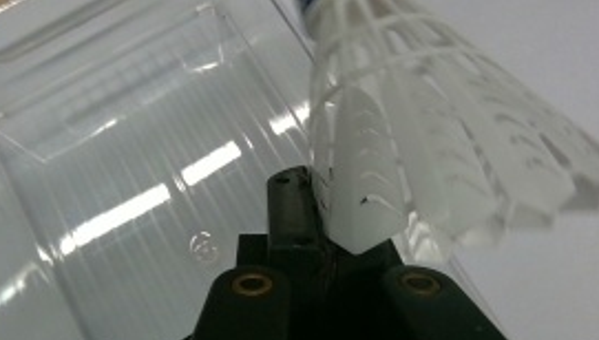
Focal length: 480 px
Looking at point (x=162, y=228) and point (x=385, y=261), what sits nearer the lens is point (x=385, y=261).
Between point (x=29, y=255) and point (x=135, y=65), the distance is 11.7 centimeters.
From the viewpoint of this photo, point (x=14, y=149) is 25.0 centimeters away.
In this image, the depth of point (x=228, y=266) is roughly 23.8 centimeters.
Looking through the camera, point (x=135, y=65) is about 26.5 centimeters away.
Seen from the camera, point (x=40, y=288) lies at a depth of 23.2 centimeters.
